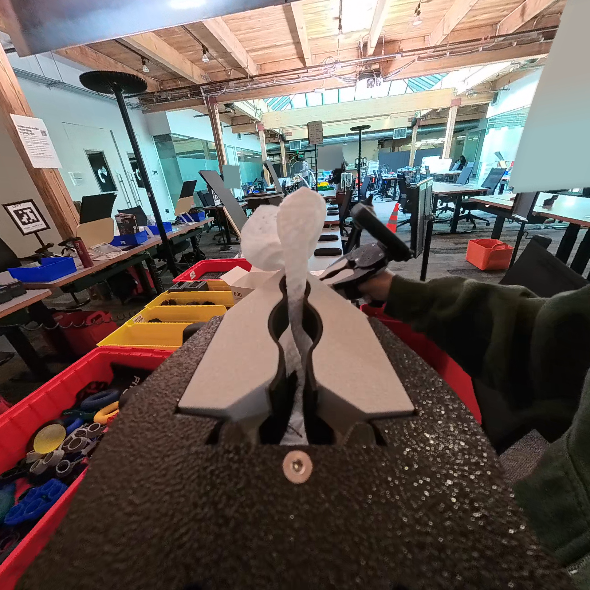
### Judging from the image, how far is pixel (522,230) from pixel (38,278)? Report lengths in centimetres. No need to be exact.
371 centimetres

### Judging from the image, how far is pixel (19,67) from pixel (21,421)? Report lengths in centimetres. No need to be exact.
616 centimetres

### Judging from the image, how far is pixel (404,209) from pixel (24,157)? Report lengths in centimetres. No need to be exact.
527 centimetres

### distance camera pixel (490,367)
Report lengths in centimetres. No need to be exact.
35 centimetres

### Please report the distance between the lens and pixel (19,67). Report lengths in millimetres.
3766 millimetres

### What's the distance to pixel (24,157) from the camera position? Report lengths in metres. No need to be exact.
2.39 metres

